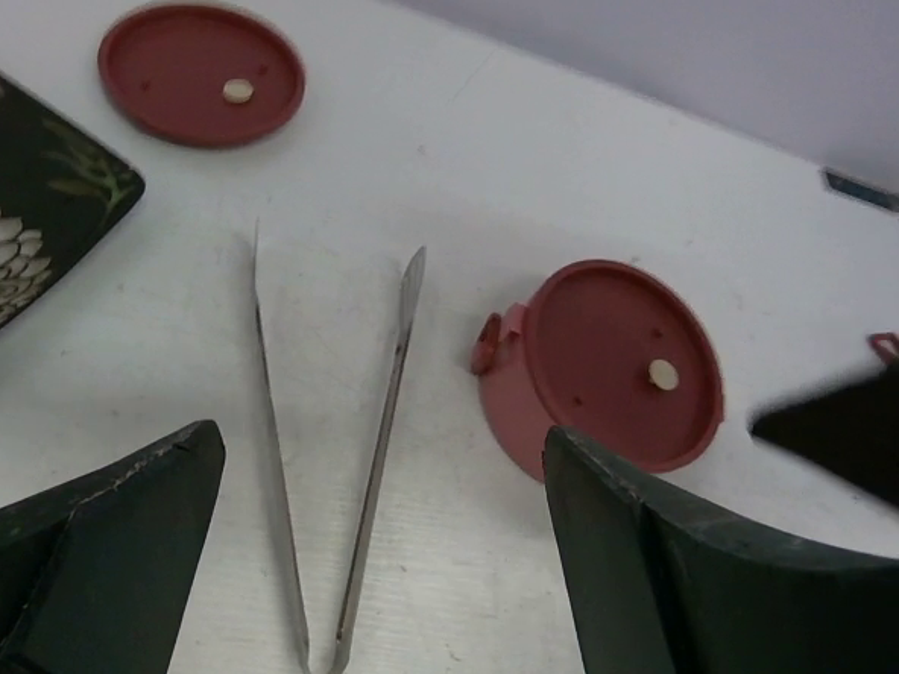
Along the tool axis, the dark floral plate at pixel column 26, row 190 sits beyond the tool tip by 23 cm.
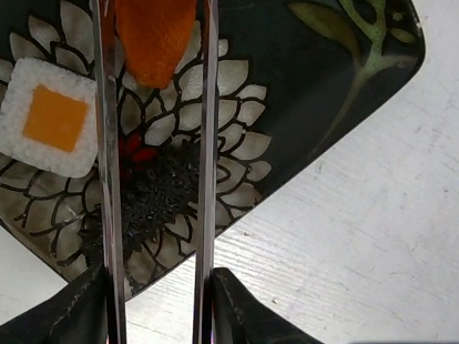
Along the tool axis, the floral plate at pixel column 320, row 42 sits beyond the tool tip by 10 cm.
